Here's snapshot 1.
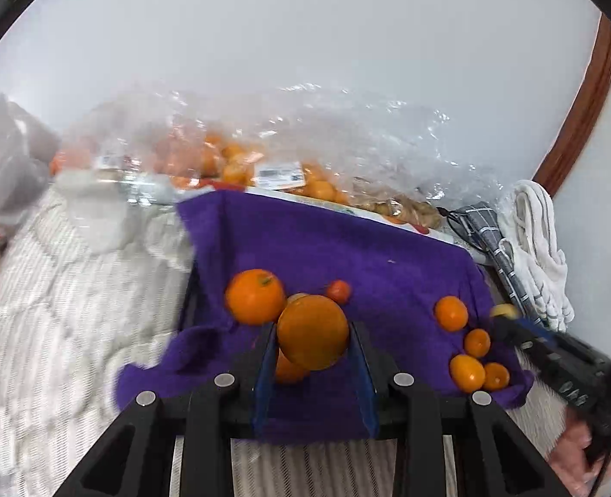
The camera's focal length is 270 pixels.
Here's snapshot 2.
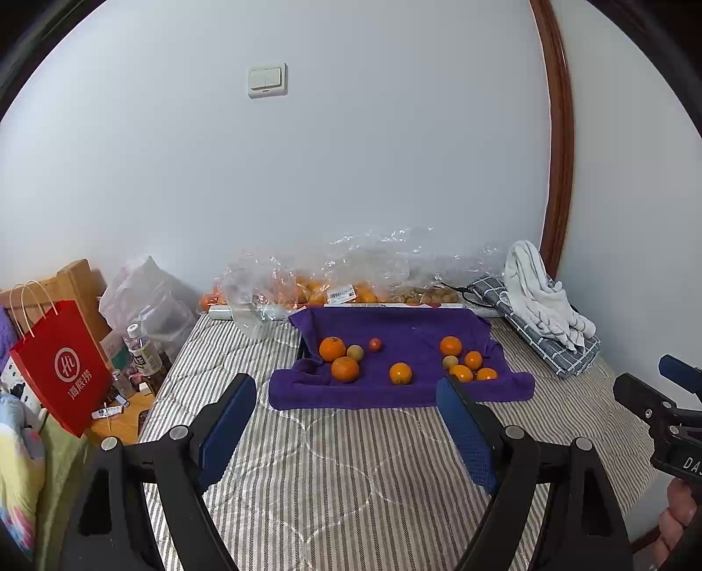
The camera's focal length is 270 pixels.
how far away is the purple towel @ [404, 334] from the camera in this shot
~49.6 cm.
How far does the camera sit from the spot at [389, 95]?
~46.9 cm.
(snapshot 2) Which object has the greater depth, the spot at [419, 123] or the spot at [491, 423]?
The spot at [419, 123].
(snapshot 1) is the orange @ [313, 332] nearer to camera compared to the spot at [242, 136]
Yes.
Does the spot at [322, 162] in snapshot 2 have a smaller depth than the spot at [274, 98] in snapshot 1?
No.
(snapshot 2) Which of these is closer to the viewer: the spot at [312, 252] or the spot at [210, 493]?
The spot at [210, 493].
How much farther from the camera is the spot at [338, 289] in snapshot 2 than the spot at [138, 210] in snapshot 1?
34.6 cm.
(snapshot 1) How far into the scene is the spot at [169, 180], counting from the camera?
~23.9 cm.
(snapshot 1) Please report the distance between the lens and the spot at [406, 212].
~36.4 cm.
